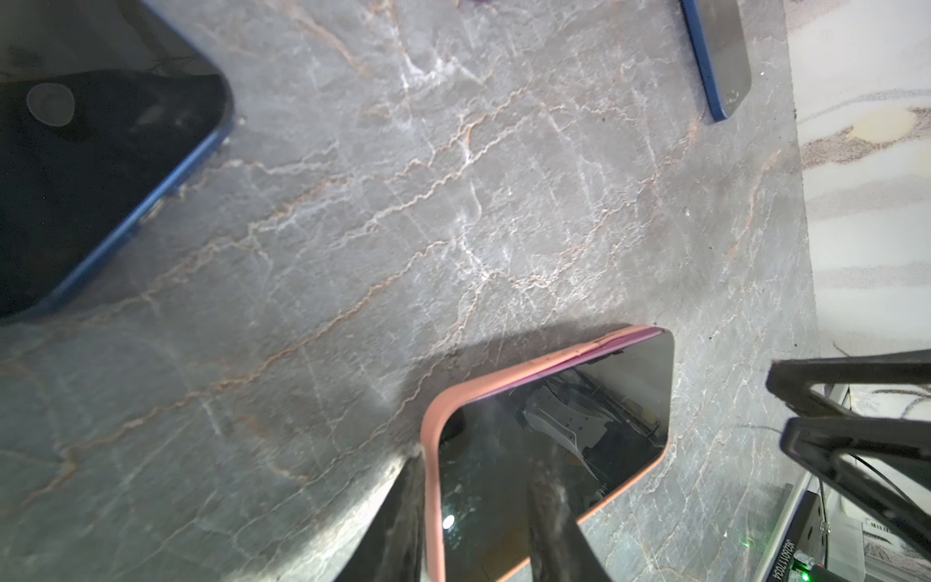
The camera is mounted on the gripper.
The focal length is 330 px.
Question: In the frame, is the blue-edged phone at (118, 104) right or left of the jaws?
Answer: Left.

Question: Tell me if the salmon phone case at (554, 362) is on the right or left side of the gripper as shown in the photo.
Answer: Right.

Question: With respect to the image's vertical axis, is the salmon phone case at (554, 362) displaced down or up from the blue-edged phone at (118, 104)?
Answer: Down.

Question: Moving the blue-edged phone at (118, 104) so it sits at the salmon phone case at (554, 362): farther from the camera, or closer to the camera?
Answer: Farther.

